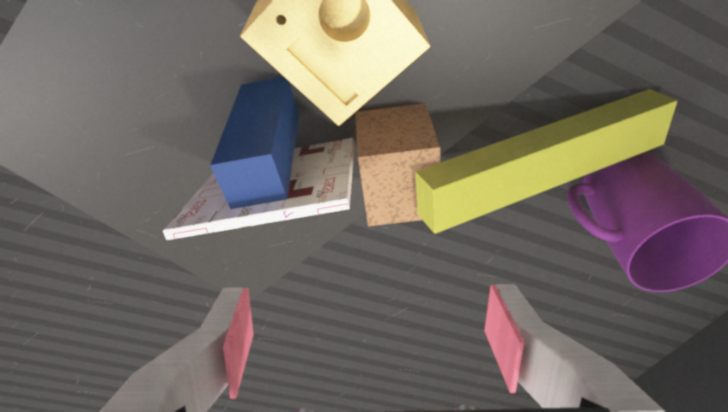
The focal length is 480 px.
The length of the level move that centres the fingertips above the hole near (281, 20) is 6cm.
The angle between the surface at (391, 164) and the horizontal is 0°.
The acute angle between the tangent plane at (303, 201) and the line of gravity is 14°.
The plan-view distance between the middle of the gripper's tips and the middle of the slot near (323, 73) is 2cm.
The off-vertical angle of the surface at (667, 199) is 1°.
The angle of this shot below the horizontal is 52°.
